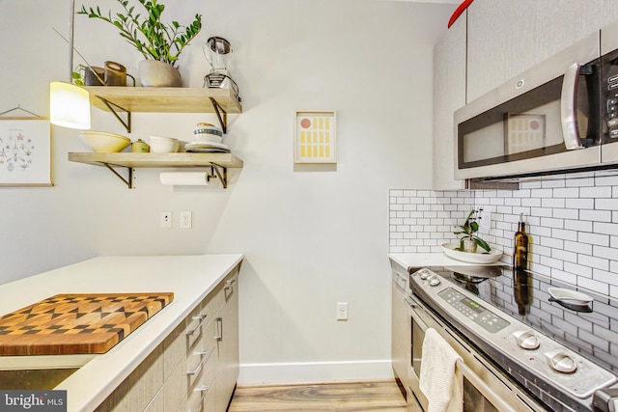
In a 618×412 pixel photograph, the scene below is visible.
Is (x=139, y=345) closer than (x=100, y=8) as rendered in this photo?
Yes

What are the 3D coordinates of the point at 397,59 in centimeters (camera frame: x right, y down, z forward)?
(60, -100, 179)

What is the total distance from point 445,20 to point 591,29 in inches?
49.6

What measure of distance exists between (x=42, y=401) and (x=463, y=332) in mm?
1164

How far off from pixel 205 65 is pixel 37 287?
151cm

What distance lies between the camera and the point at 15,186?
1675 mm

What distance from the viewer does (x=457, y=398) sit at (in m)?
0.94

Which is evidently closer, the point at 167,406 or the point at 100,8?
the point at 167,406

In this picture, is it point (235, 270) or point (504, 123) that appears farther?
point (235, 270)

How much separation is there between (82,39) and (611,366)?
2840 millimetres

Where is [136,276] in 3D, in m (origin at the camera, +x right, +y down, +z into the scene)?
(-0.85, 0.35, 1.28)

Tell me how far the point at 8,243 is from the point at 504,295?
9.25ft

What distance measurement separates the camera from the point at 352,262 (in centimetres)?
182

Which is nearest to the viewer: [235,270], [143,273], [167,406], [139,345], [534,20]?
[139,345]

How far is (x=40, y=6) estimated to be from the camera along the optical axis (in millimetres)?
1680

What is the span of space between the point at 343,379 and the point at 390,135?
1.72m

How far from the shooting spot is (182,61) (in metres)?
1.73

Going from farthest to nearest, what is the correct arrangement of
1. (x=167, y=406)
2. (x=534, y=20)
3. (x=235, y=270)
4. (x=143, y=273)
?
(x=235, y=270), (x=143, y=273), (x=534, y=20), (x=167, y=406)

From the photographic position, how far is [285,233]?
1793mm

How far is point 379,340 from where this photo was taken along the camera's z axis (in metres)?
1.83

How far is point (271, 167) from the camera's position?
5.81 feet

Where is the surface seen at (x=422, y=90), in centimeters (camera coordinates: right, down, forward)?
(78, -80, 180)

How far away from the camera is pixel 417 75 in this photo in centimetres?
180
